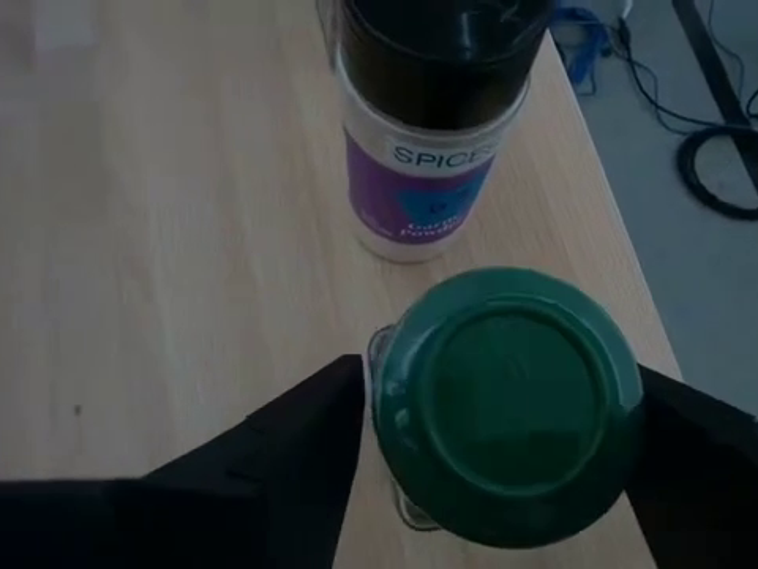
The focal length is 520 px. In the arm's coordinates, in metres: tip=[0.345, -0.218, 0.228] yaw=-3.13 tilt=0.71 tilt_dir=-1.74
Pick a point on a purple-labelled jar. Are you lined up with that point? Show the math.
Purple-labelled jar: at (436, 150)
Where the gripper would land, going straight down: (482, 375)
Error right in the image: about -0.009 m
Error up in the image: about 0.054 m
Image right, in the arm's axes = (cos(yaw), sin(yaw)) = (cos(-3.13), sin(-3.13)) = (-1.000, -0.012)
Image up, in the arm's axes = (-sin(yaw), cos(yaw)) = (0.012, -1.000)
Move = error right * image right + error up * image up = -0.009 * (-1.000, -0.012) + 0.054 * (0.012, -1.000) = (0.010, -0.054) m
Target = tip + move = (0.345, -0.218) + (0.010, -0.054) = (0.355, -0.272) m
Length of the move = sqrt(0.010^2 + (-0.054)^2) = 0.055 m
Lined up (within 0.02 m)? 0.055 >= 0.02, so no
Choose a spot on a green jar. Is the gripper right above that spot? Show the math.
Green jar: at (507, 402)
Where the gripper would land, going straight down: (482, 375)
Error right in the image: about -0.002 m
Error up in the image: about -0.009 m
Image right, in the arm's axes = (cos(yaw), sin(yaw)) = (cos(-3.13), sin(-3.13)) = (-1.000, -0.012)
Image up, in the arm's axes = (-sin(yaw), cos(yaw)) = (0.012, -1.000)
Move = error right * image right + error up * image up = -0.002 * (-1.000, -0.012) + (-0.009) * (0.012, -1.000) = (0.002, 0.009) m
Target = tip + move = (0.345, -0.218) + (0.002, 0.009) = (0.347, -0.209) m
Length of the move = sqrt(0.002^2 + 0.009^2) = 0.009 m
Lined up (within 0.02 m)? 0.009 < 0.02, so yes
